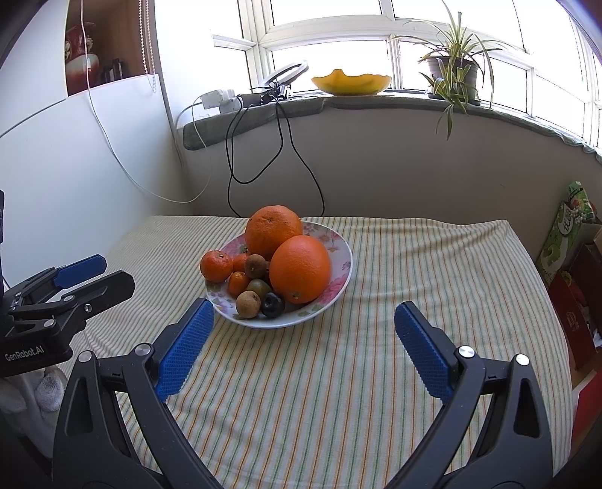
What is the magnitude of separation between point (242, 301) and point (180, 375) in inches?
5.64

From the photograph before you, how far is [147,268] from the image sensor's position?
342mm

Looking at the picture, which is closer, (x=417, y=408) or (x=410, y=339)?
(x=410, y=339)

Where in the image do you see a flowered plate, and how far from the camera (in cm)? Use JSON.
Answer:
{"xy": [339, 241], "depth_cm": 28.5}

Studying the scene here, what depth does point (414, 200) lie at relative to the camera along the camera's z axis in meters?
0.51

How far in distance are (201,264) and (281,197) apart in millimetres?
385

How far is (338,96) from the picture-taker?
424 mm

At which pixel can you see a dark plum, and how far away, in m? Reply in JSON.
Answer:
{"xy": [272, 304], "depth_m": 0.210}

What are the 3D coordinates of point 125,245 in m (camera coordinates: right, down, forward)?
(-0.405, 0.018, 0.417)

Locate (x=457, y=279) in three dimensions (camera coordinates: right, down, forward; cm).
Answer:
(19.3, 5.1, 23.7)

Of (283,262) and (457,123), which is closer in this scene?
(283,262)

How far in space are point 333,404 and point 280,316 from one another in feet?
0.32

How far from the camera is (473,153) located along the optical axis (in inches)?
15.50

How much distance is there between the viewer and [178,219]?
0.47 m

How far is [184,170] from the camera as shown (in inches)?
24.87

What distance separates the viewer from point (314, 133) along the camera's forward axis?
0.48 metres

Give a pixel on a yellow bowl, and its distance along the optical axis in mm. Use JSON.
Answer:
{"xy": [352, 83], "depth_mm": 397}

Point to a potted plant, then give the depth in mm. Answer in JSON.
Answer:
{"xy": [453, 72], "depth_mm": 268}

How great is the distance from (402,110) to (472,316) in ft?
1.35

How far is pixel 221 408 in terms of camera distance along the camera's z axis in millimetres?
155

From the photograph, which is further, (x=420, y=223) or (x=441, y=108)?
(x=441, y=108)
